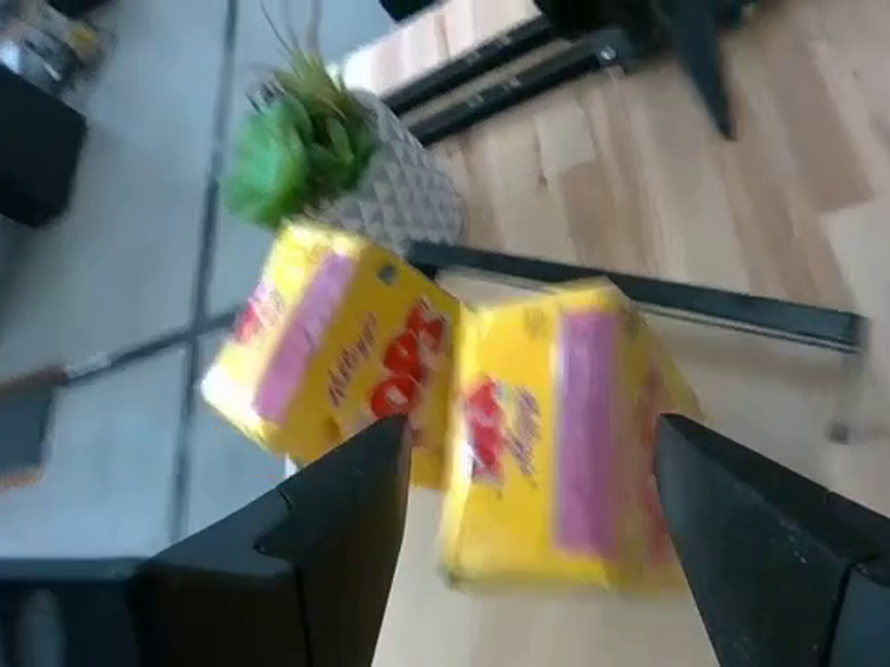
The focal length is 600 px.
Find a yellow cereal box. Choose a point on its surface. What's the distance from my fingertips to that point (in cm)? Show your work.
Where the fingertips would meet: at (541, 443), depth ≈ 11.0 cm
Yellow cereal box: at (566, 382), depth ≈ 13.3 cm
Forward = object depth − fingertip depth = 13.3 − 11.0 = 2.3 cm
Right of the fingertips ≈ 0.8 cm
Down from the fingertips ≈ -0.9 cm
Total distance = √(forward² + right² + down²) = √(2.3² + 0.8² + (-0.9)²) = 2.6 cm
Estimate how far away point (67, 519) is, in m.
2.039
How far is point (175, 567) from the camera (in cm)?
3.9
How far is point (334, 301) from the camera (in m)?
0.182
